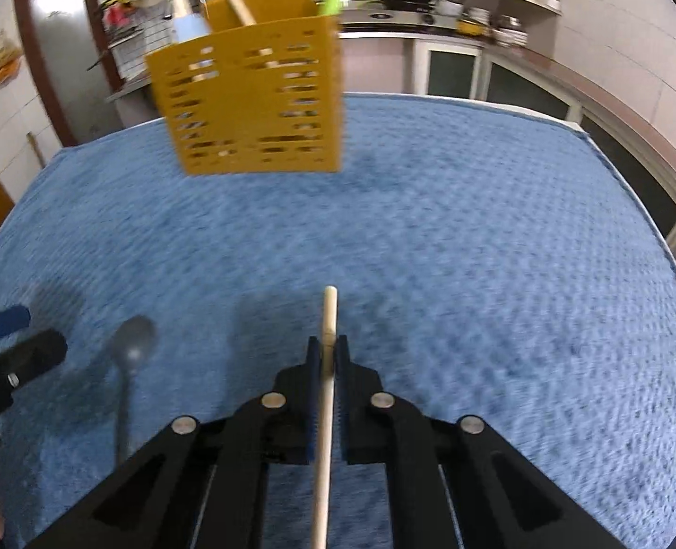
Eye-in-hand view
In this image, which is closer: the spot at pixel 122,152 or the spot at pixel 115,269?
The spot at pixel 115,269.
farther from camera: the spot at pixel 118,131 or the yellow slotted utensil holder located at 254,99?
The spot at pixel 118,131.
Looking at this photo, what's the depth of the spot at pixel 436,180 in m?
0.225 m.
How far is the spot at pixel 474,255 from where the picture was taken in m?
0.179 m.
Distance, the spot at pixel 466,283 to the yellow slotted utensil holder located at 254,99 in m?
0.197 m.
How far into the scene is the spot at pixel 250,457, counting from the camera in m?
0.052 m.
If I'm looking through this camera, how far away is the spot at pixel 466,283 in m?
0.167 m.
What's the distance between the spot at pixel 436,180 and the spot at pixel 474,255 in m?
0.081 m.
